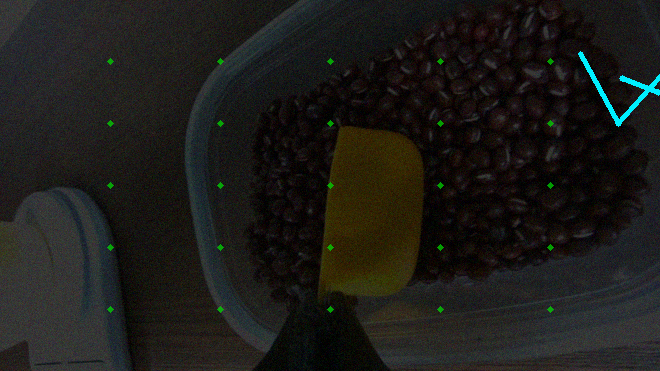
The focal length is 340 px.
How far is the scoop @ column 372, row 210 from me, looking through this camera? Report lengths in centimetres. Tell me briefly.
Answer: Close to 10.8 cm.
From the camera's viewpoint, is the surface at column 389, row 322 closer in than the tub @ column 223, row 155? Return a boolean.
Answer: True
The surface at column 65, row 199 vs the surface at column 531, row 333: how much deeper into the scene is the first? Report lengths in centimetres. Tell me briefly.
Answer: Close to 21.7 cm.
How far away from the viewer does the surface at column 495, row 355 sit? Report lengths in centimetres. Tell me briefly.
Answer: Somewhere near 8.2 cm.
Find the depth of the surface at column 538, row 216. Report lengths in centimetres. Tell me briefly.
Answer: Its depth is about 10.9 cm.
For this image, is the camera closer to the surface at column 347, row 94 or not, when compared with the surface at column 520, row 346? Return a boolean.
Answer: False
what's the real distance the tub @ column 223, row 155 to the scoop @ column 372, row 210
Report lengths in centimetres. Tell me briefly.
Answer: They're about 7.4 cm apart.
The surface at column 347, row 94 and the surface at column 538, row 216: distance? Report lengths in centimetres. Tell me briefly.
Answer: roughly 8.3 cm
